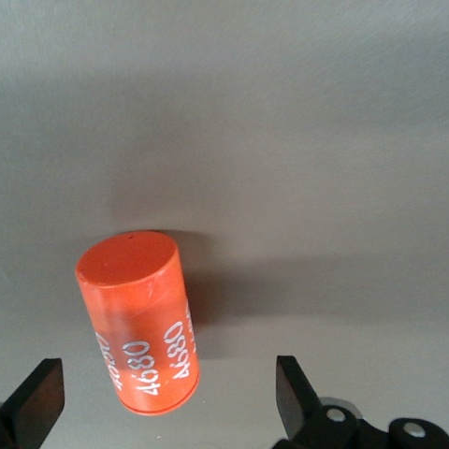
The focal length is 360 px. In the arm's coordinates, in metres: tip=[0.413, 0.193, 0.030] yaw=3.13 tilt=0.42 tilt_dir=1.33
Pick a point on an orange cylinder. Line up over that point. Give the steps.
Orange cylinder: at (130, 280)
Where the gripper would land: (171, 365)
Offset right in the picture ≈ -0.015 m
Offset up in the picture ≈ 0.045 m
Picture right, in the arm's axes = (cos(yaw), sin(yaw)) = (cos(3.13), sin(3.13)) = (-1.000, 0.012)
Picture up, in the arm's axes = (-sin(yaw), cos(yaw)) = (-0.012, -1.000)
Move = offset right × picture right + offset up × picture up = -0.015 × (-1.000, 0.012) + 0.045 × (-0.012, -1.000) = (0.014, -0.045) m
Goal = tip + move = (0.413, 0.193) + (0.014, -0.045) = (0.427, 0.148) m
Distance to move = √(0.014² + (-0.045)²) = 0.047 m
Already lined up (within 0.02 m)? 0.047 ≥ 0.02, so no
